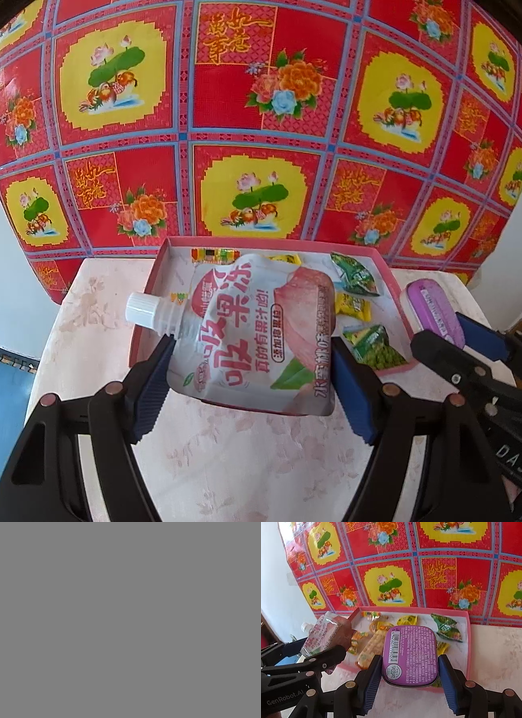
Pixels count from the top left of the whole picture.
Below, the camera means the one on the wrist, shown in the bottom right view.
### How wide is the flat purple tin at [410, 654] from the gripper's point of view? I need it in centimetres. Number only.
4.7

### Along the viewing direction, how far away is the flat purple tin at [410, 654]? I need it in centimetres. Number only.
11.4

